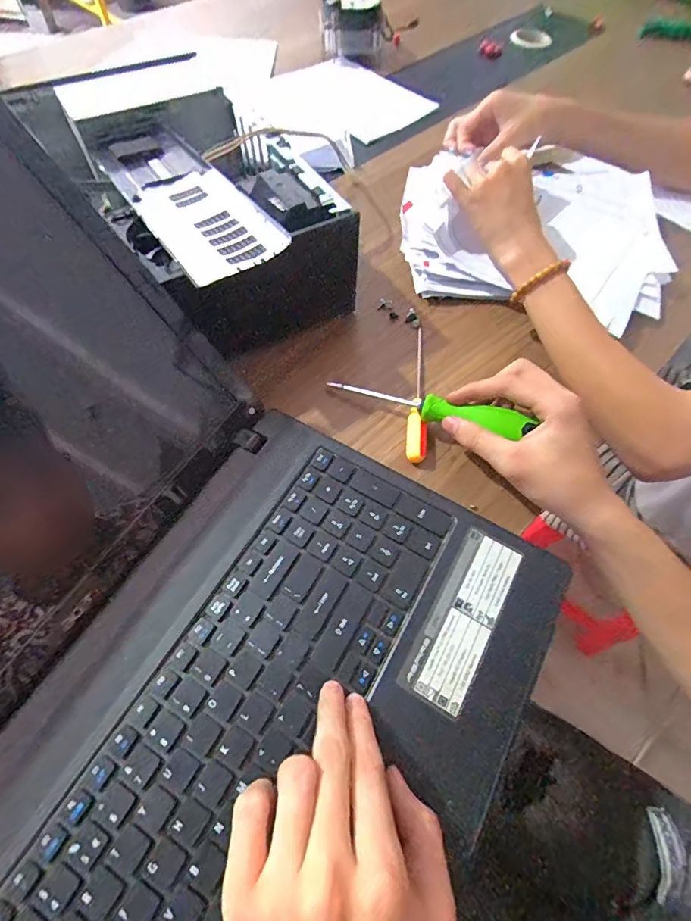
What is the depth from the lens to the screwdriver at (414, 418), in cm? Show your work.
Edges: (417, 326), (417, 465)
Real size parallel to the image plane ~ 12.1 cm
Size in pixels = 465 - 326 = 139 px
Focal length ~ 440 px
Depth = focal length * real size / size in pixels = 440 * 12.1 / 139 = 38.3 cm
